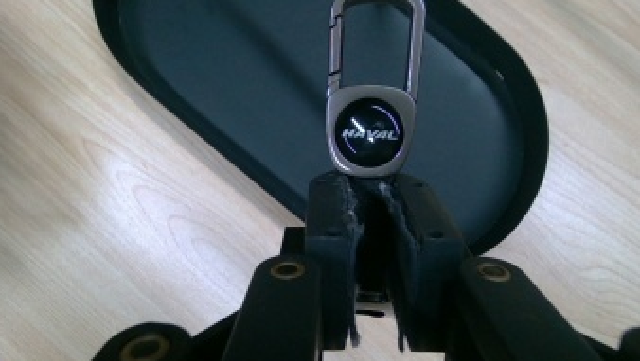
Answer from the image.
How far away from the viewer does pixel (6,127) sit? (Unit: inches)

Roughly 10.7 inches.

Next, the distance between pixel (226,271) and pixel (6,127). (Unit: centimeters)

approx 17.1 centimeters

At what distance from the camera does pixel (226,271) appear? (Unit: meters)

The camera is 0.259 meters from pixel (226,271).

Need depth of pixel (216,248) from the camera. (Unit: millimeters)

Roughly 260 millimeters.

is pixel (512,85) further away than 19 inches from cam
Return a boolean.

False

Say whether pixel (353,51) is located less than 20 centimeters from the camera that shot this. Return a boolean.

False

